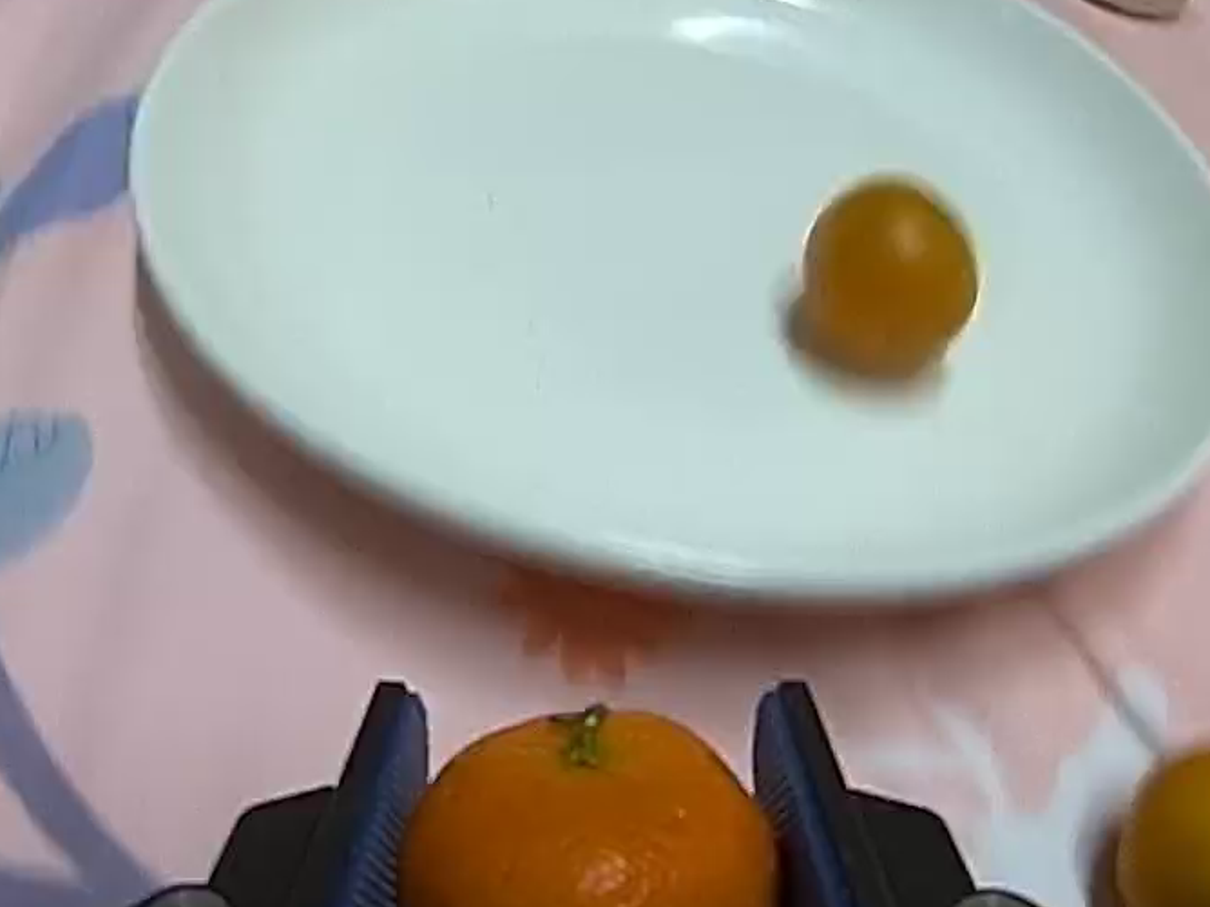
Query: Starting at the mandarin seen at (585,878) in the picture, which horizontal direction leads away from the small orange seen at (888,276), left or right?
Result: left
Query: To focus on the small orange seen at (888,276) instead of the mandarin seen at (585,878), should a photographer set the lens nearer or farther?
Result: farther
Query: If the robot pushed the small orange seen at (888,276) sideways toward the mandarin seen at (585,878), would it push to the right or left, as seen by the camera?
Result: left
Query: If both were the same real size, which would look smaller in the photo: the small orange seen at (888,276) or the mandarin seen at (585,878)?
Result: the small orange
